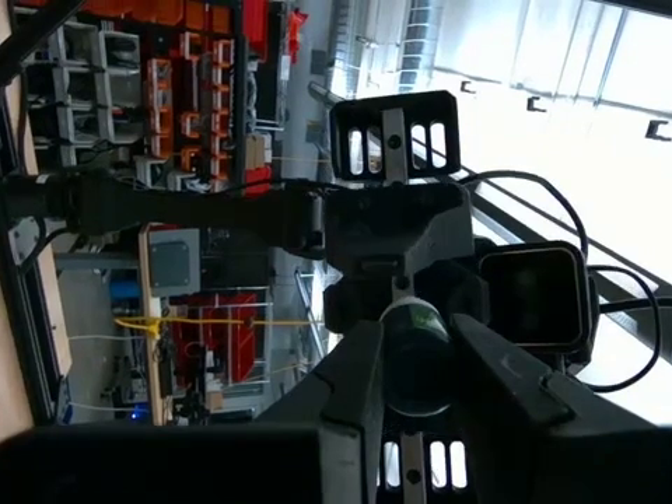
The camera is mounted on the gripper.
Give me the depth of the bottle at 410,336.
Close to 0.09 metres.

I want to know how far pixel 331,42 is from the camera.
Looks like 4.74 metres.

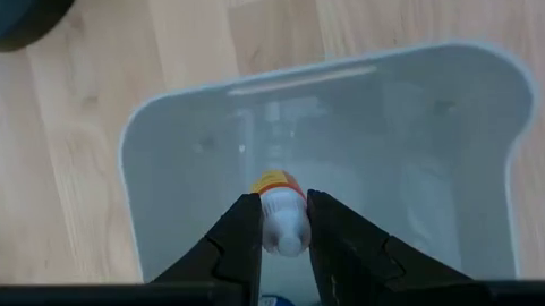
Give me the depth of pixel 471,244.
Close to 0.19 metres.

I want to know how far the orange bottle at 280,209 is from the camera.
Looks like 0.10 metres.

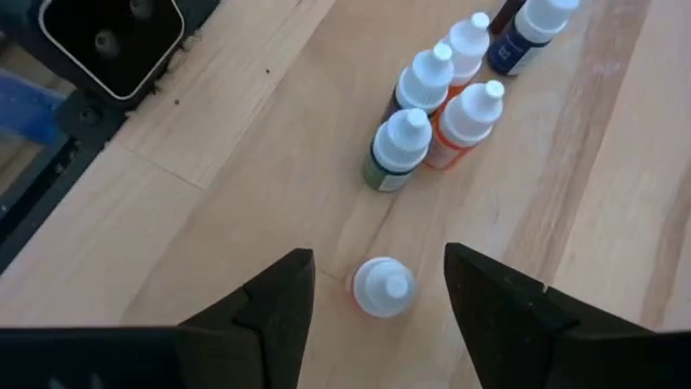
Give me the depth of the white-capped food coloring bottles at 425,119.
Close to 0.10 metres.

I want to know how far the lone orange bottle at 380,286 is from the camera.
Looks like 0.09 metres.

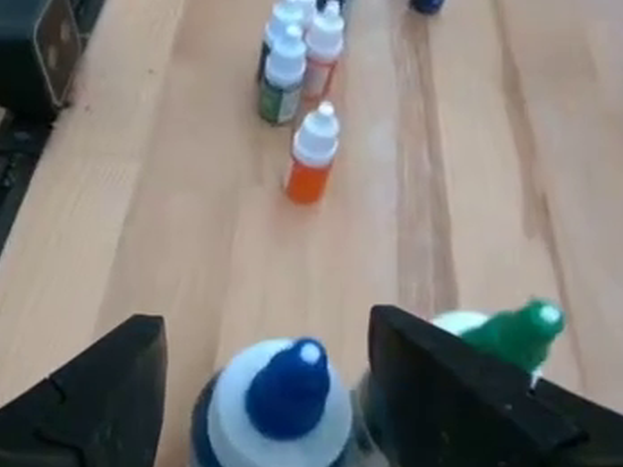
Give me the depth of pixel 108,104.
Close to 0.27 metres.

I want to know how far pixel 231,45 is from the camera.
Looks like 0.31 metres.

